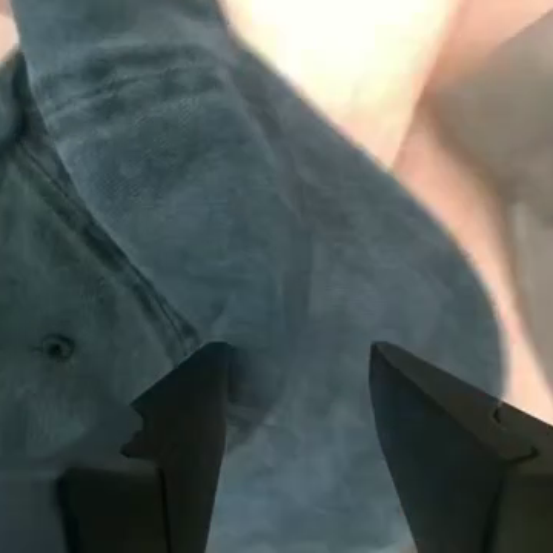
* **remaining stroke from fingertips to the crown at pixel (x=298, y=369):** 2.6 centimeters.
